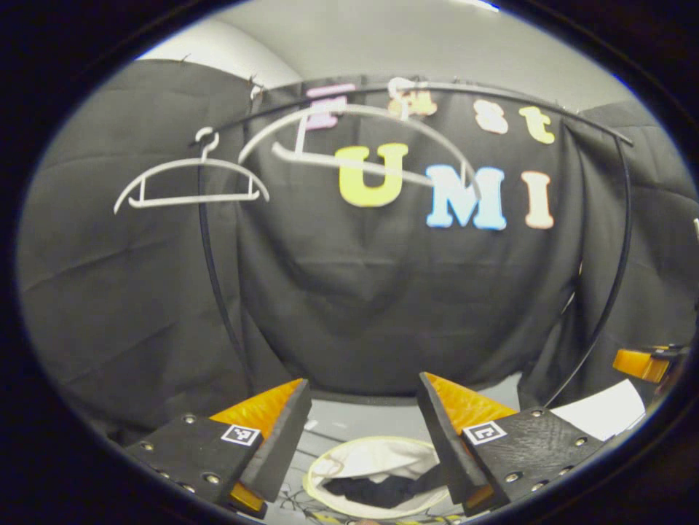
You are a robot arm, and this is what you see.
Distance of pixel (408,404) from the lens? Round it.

104 cm

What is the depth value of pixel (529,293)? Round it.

84 cm

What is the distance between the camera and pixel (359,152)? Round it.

92 cm

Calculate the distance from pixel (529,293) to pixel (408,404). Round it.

93 cm

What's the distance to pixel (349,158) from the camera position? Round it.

93 cm

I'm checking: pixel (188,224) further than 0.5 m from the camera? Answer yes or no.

yes

